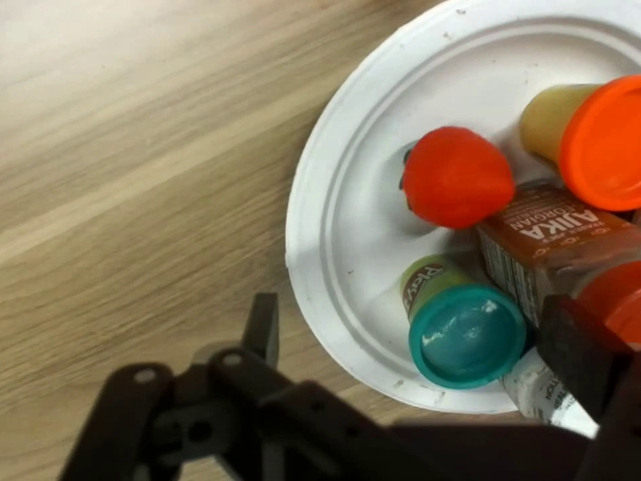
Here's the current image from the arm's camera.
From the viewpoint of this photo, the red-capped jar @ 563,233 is 0.187m away.
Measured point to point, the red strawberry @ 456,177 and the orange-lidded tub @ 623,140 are 0.067m apart.
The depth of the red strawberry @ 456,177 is 0.182m.
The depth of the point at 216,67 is 0.216m.
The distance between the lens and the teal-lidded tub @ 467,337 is 0.209m.
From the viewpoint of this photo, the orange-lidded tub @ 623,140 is 0.187m away.
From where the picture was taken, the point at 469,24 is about 0.205m away.
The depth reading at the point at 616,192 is 0.193m.
